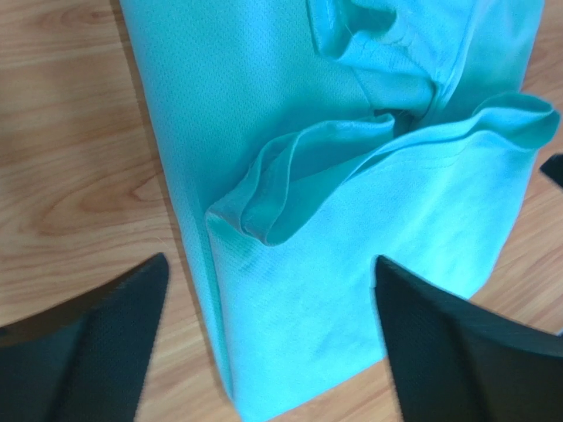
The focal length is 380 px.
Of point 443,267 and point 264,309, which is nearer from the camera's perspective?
point 264,309

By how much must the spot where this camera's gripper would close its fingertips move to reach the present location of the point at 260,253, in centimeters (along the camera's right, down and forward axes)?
(-0.6, -0.1, 2.9)

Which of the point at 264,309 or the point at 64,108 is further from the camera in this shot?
the point at 264,309

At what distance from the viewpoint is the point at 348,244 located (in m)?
0.207

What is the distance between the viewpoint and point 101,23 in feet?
0.435

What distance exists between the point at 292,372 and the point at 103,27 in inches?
7.78

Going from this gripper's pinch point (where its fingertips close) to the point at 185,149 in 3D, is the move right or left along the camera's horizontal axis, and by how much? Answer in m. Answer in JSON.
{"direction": "left", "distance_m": 0.034}

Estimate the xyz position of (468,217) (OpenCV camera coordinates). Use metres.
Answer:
(0.123, 0.005, 0.253)

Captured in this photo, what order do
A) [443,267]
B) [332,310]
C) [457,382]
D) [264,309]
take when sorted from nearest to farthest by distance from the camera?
[457,382], [264,309], [332,310], [443,267]

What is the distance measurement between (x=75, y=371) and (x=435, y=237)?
220 millimetres

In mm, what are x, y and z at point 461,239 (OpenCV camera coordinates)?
(122, 19, 260)

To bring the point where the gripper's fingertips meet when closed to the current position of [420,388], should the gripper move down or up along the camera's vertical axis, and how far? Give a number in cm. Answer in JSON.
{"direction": "down", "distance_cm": 2.7}

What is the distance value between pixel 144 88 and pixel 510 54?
0.676 feet

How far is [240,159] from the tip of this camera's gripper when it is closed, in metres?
0.048

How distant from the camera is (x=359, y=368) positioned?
255 mm

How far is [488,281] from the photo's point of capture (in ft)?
1.163

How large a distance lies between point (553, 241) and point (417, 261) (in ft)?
0.787

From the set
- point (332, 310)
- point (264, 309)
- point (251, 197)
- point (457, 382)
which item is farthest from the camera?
point (332, 310)

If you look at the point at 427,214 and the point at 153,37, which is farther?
the point at 427,214

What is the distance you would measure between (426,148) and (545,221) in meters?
0.252

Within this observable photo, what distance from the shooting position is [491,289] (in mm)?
363

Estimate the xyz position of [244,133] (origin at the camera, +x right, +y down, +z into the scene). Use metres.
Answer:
(-0.016, -0.033, 0.163)

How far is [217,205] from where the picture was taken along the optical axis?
0.521ft

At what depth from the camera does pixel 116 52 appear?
0.138m

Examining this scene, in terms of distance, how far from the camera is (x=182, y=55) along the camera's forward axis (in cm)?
13.8

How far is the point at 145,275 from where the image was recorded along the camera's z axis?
0.120m

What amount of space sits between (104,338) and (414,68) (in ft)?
0.557
